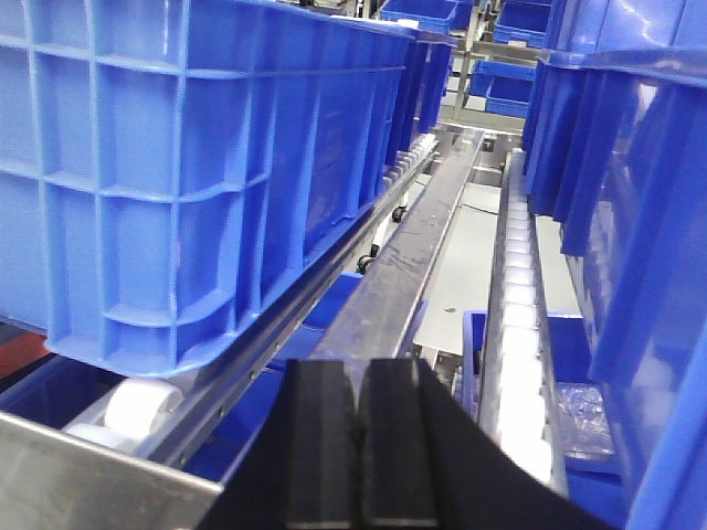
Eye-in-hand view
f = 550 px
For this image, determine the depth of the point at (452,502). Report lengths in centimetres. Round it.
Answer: About 7 centimetres.
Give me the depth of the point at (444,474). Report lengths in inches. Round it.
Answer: About 3 inches from the camera.
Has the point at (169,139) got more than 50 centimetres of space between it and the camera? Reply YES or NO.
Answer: NO
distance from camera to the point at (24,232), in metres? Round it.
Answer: Its depth is about 0.24 metres.
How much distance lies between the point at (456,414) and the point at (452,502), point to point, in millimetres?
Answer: I get 23 millimetres.
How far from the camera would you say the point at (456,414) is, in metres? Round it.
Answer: 0.09 metres.
